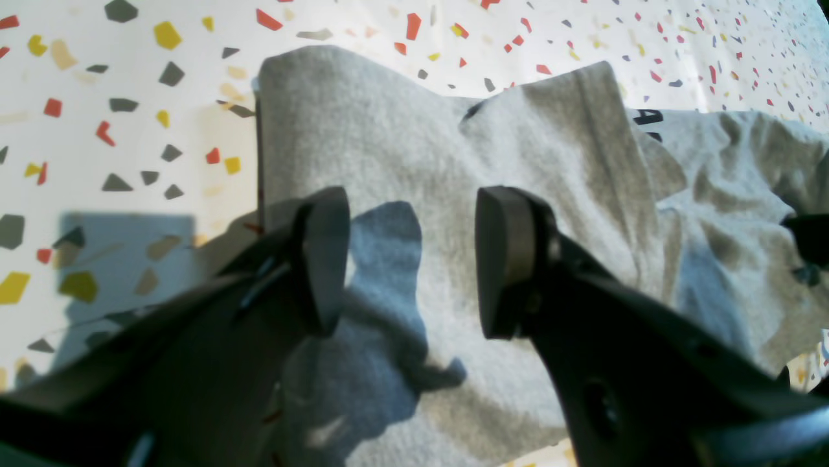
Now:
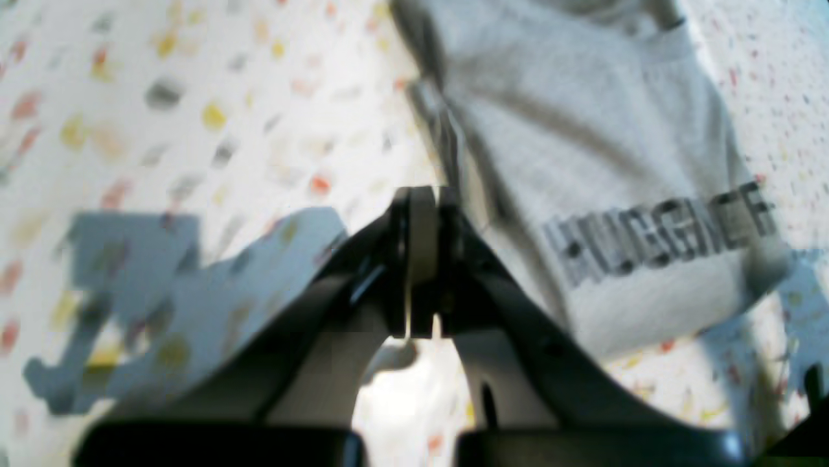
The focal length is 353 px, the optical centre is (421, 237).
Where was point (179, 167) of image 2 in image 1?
[110, 86]
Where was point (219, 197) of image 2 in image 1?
[149, 119]
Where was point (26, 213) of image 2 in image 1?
out of view
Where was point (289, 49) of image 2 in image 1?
out of view
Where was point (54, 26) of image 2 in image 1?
out of view
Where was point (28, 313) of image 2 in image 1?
out of view
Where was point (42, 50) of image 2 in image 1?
out of view
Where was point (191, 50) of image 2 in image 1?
out of view
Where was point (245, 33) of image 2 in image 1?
out of view
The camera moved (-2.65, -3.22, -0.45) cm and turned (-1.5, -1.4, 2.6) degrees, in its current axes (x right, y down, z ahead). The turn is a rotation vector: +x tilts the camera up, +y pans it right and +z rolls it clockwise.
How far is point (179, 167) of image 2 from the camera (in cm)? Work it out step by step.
Same point in image 1: (110, 86)
Lens distortion: small
Without the rotation = (110, 86) rotated by (1.5, 1.4, -2.6) degrees = (115, 92)
Parallax in y = 92 − 167 = -75 px
Pixels from centre = 92 − 237 = -145 px
Depth = (focal length × move down − pixels from centre × move ahead) ÷ parallax = (353 × (-3.22) − (-145) × (-0.45)) ÷ (-75) = (-1136.66 − 65.25) ÷ (-75) = -1201.91 ÷ (-75) = 16.0 cm
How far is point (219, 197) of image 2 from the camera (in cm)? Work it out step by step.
Same point in image 1: (149, 119)
Lens distortion: small
Without the rotation = (149, 119) rotated by (1.5, 1.4, -2.6) degrees = (155, 123)
Parallax in y = 123 − 197 = -74 px
Pixels from centre = 123 − 237 = -114 px
Depth = (focal length × move down − pixels from centre × move ahead) ÷ parallax = (353 × (-3.22) − (-114) × (-0.45)) ÷ (-74) = (-1136.66 − 51.3) ÷ (-74) = -1187.96 ÷ (-74) = 16.1 cm
